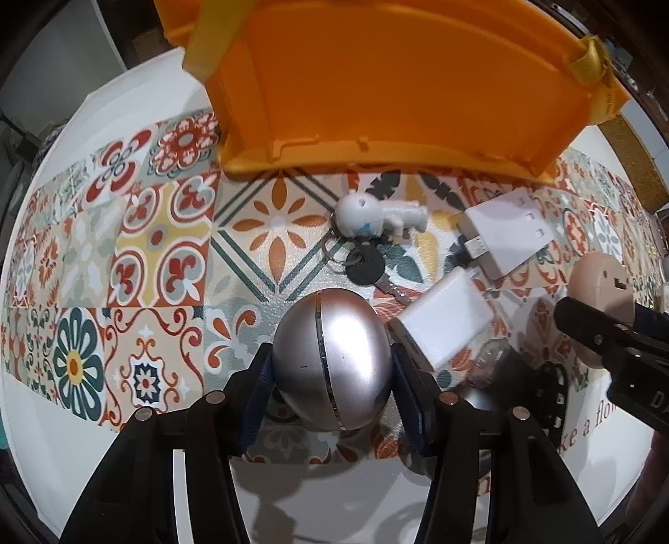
Question: Give your best guess for how wide the silver ball-shaped gadget is. Roughly is fine.
Answer: About 50 mm.

Question: Find the distance between the white plug adapter and the camera. Roughly is fine.
Answer: The depth is 117 mm.

Question: Find the distance between the white plug adapter at (448,322) and the white flat hub at (508,230). Roughly is fine.
Answer: Close to 84 mm.

Question: Please estimate how far the silver ball-shaped gadget at (333,360) lies from the orange basket at (397,80). Roughly is fine.
Answer: Roughly 140 mm.

